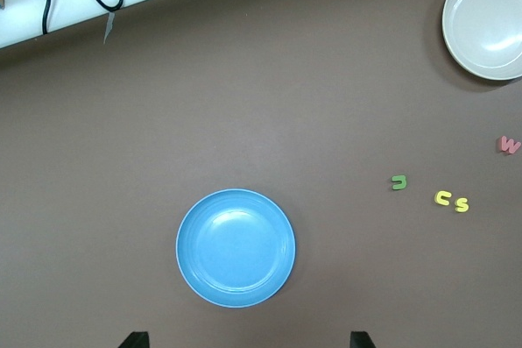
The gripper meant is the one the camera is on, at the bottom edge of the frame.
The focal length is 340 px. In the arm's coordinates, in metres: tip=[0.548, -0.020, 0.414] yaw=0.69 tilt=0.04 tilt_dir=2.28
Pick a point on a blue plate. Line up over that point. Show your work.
Blue plate: pixel (236, 249)
Going straight down, the gripper lands at: (267, 234)
Offset right in the image: about -0.051 m
Offset up in the image: about -0.024 m
Image right, in the arm's axes = (cos(yaw), sin(yaw)) = (cos(0.69), sin(0.69)) = (0.771, 0.637)
Image up, in the arm's axes = (-sin(yaw), cos(yaw)) = (-0.637, 0.771)
Move = offset right * image right + offset up * image up = -0.051 * (0.771, 0.637) + (-0.024) * (-0.637, 0.771) = (-0.024, -0.051) m
New position = tip + move = (0.548, -0.020) + (-0.024, -0.051) = (0.524, -0.071) m
Length of the move = sqrt((-0.024)^2 + (-0.051)^2) = 0.056 m
Lined up to begin with (within 0.02 m)? 0.056 >= 0.02, so no
